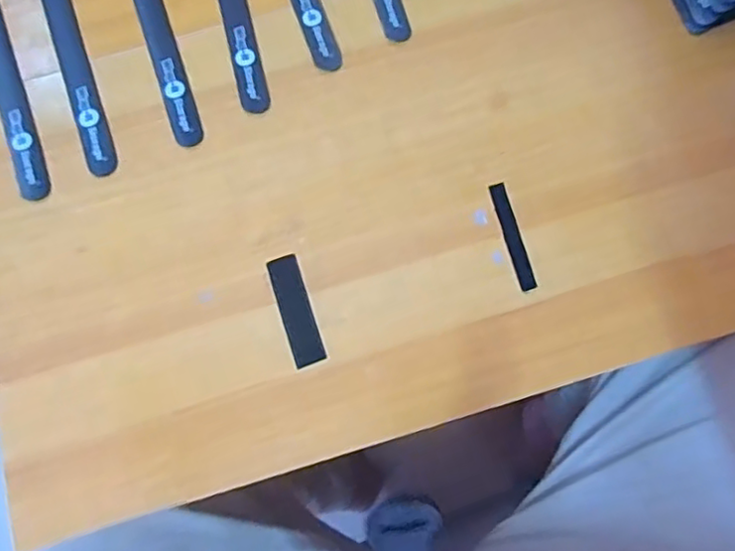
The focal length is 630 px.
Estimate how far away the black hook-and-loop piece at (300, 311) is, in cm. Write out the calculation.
Opposite edges: (279, 257), (313, 365)
Physical size: about 7.0 cm
Apparent size = sqrt((313 - 279)^2 + (365 - 257)^2) = 113 px
Distance = focal length * physical size / apparent size = 630 * 7.0 / 113 = 39.0 cm
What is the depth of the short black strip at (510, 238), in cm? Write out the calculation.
Opposite edges: (495, 184), (530, 291)
Physical size: about 7.2 cm
Apparent size = sqrt((530 - 495)^2 + (291 - 184)^2) = 113 px
Distance = focal length * physical size / apparent size = 630 * 7.2 / 113 = 40.1 cm
